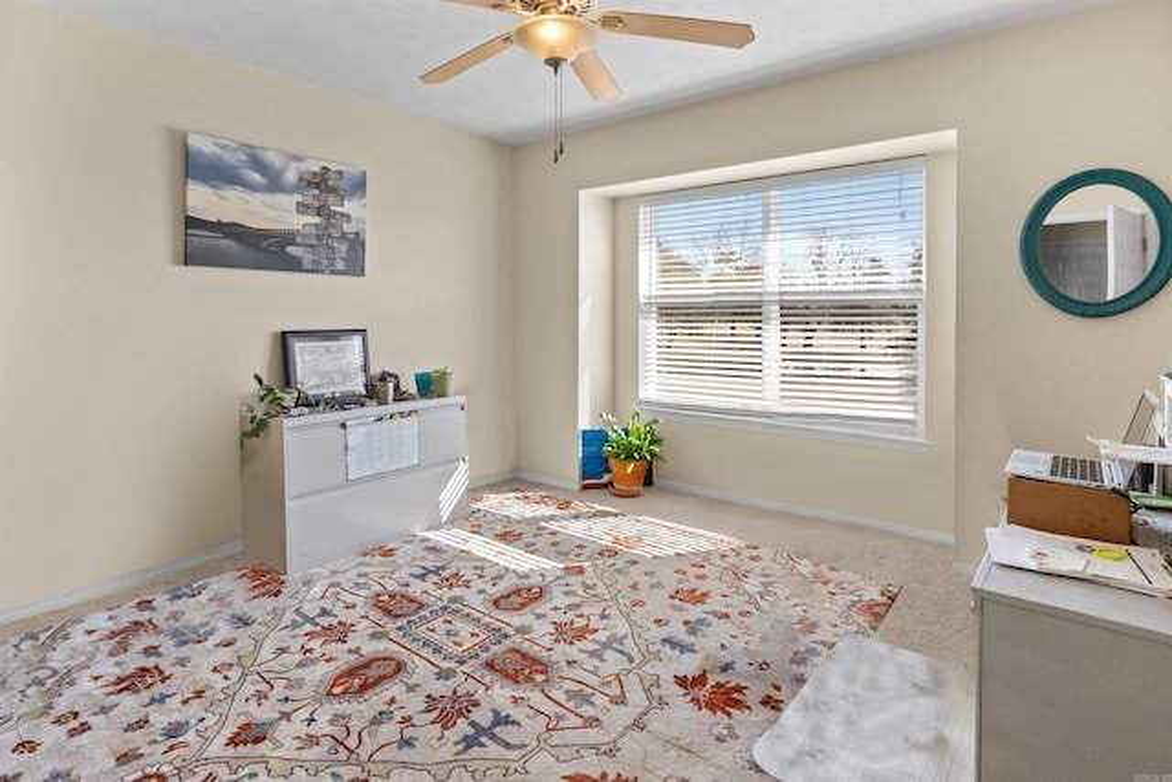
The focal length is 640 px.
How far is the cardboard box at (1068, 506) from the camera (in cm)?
175.7
